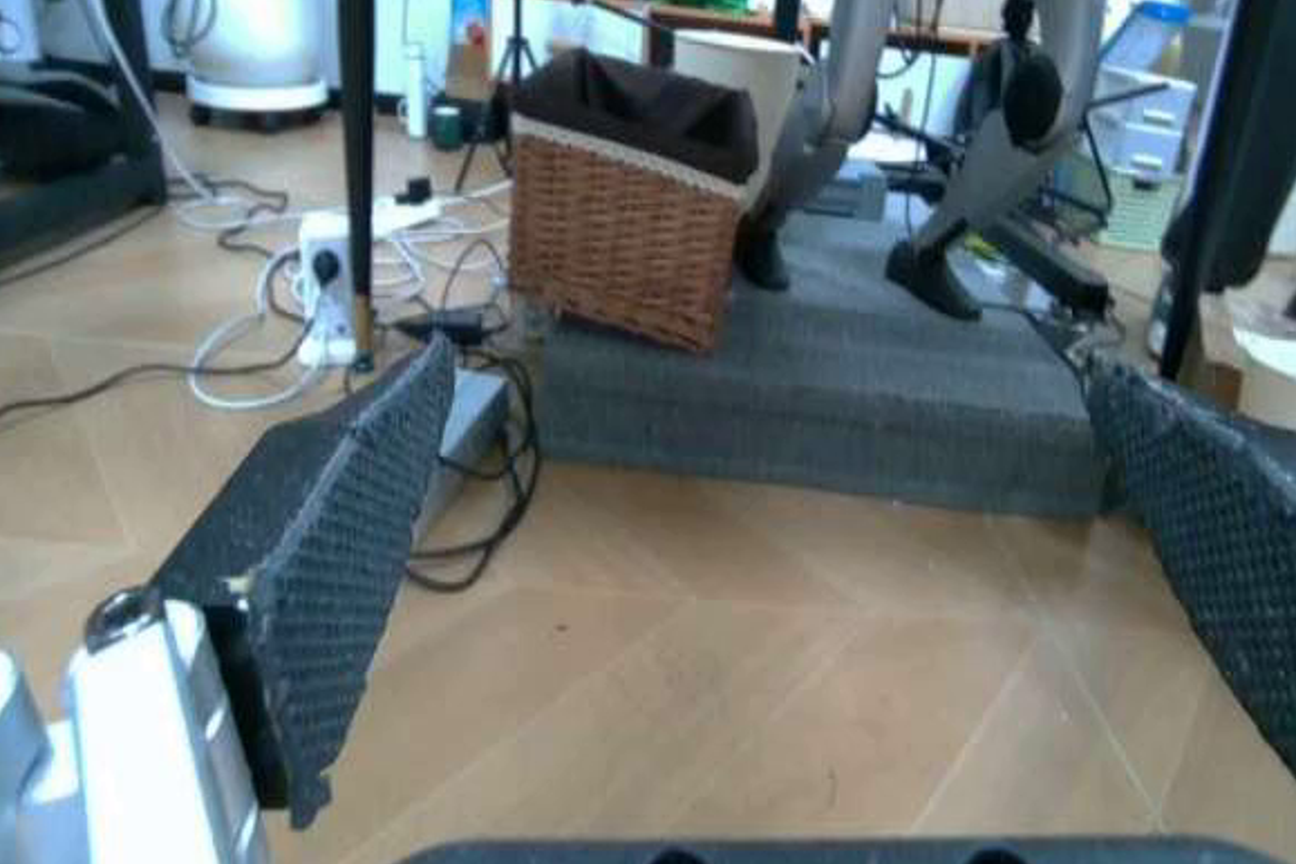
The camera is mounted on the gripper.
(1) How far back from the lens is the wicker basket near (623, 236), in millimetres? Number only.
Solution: 935
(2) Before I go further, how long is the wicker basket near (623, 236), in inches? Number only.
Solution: 11.2
